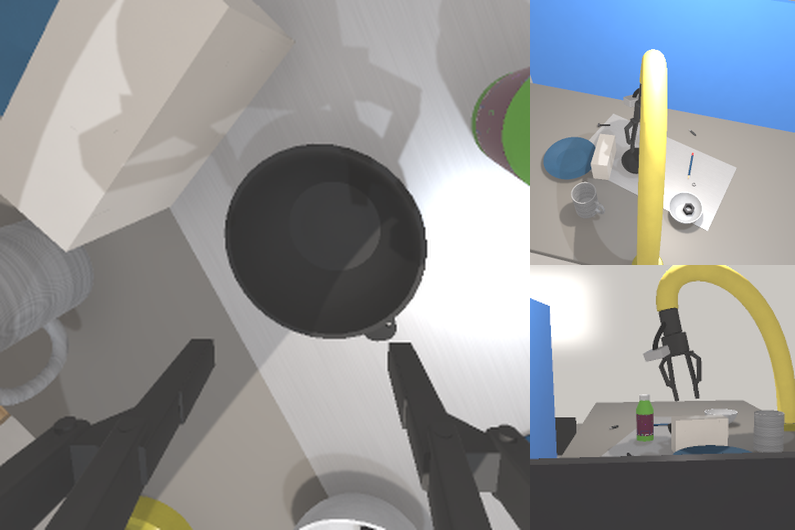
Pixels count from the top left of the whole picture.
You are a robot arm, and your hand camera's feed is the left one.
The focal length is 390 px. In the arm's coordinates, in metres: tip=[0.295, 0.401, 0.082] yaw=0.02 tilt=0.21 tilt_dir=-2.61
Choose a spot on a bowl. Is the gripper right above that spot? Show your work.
Bowl: pixel (325, 240)
Spot straight below the gripper: (345, 249)
Offset right in the image ~ -0.013 m
Offset up in the image ~ 0.004 m
Image right, in the arm's axes = (cos(yaw), sin(yaw)) = (cos(0.02), sin(0.02)) = (1.000, 0.020)
Image up, in the arm's axes = (-sin(yaw), cos(yaw)) = (-0.020, 1.000)
Move = offset right * image right + offset up * image up = -0.013 * (1.000, 0.020) + 0.004 * (-0.020, 1.000) = (-0.013, 0.004) m
Target = tip + move = (0.295, 0.401) + (-0.013, 0.004) = (0.282, 0.405) m
Distance to move = sqrt((-0.013)**2 + 0.004**2) = 0.014 m
Lined up (within 0.02 m)? 0.014 < 0.02, so yes
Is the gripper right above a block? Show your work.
Block: pixel (128, 83)
Spot straight below the gripper: (345, 249)
Offset right in the image ~ -0.073 m
Offset up in the image ~ 0.092 m
Image right, in the arm's axes = (cos(yaw), sin(yaw)) = (cos(0.02), sin(0.02)) = (1.000, 0.020)
Image up, in the arm's axes = (-sin(yaw), cos(yaw)) = (-0.020, 1.000)
Move = offset right * image right + offset up * image up = -0.073 * (1.000, 0.020) + 0.092 * (-0.020, 1.000) = (-0.075, 0.091) m
Target = tip + move = (0.295, 0.401) + (-0.075, 0.091) = (0.220, 0.492) m
Distance to move = sqrt((-0.075)**2 + 0.091**2) = 0.118 m
Lined up (within 0.02 m)? 0.118 >= 0.02, so no
